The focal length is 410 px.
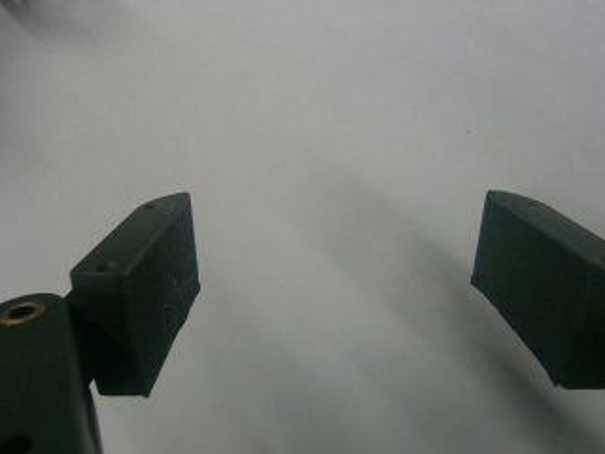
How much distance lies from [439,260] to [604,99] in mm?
71

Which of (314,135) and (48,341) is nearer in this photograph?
(48,341)

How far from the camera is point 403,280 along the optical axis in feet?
0.418

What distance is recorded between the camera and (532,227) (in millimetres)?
80

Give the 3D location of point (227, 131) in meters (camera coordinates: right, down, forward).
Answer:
(-0.033, -0.042, 0.183)

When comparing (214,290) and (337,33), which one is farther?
(337,33)

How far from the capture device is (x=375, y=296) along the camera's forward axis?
0.423ft

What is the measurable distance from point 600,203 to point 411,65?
0.270 feet

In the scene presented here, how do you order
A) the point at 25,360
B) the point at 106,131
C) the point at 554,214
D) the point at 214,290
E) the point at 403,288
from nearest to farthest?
the point at 25,360
the point at 554,214
the point at 403,288
the point at 214,290
the point at 106,131

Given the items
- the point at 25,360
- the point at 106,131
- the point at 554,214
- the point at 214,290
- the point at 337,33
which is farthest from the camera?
the point at 106,131

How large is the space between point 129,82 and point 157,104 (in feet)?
0.105

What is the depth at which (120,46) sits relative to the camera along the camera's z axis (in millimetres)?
241

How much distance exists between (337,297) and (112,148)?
0.146 m

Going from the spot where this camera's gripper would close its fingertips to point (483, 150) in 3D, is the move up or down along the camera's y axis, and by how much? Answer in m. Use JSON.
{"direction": "up", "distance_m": 0.034}

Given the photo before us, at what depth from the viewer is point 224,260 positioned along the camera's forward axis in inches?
6.20

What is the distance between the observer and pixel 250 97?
0.606ft

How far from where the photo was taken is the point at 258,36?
0.198 metres

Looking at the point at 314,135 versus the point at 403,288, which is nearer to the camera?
the point at 403,288

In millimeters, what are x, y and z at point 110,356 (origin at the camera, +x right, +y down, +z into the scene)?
(-36, 24, 77)

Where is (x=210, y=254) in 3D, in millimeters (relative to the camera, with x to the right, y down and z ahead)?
(-36, 11, 161)

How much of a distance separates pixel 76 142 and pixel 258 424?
0.180m

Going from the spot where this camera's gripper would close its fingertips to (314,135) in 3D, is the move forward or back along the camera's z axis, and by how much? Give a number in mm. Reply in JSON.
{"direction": "forward", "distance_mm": 51}

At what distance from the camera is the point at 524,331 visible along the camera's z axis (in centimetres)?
8.4

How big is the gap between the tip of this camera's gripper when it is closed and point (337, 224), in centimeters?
3.4

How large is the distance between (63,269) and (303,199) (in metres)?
0.122

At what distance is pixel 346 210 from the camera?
0.475ft

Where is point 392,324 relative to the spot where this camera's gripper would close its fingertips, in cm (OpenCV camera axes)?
(1.7, 2.1, 1.1)
